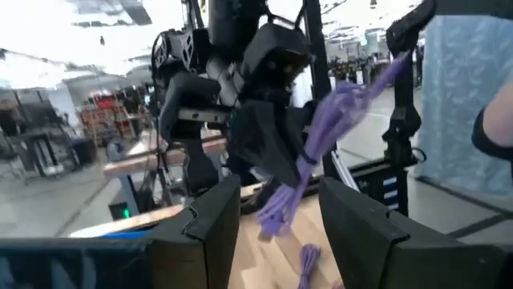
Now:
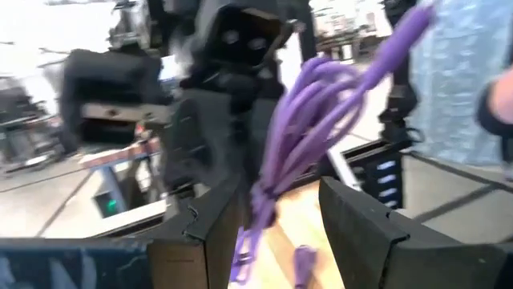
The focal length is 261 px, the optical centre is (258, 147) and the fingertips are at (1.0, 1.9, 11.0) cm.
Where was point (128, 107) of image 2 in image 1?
[204, 112]
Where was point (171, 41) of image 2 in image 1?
[209, 64]
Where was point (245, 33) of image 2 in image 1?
[280, 63]
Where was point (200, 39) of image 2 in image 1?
[251, 66]
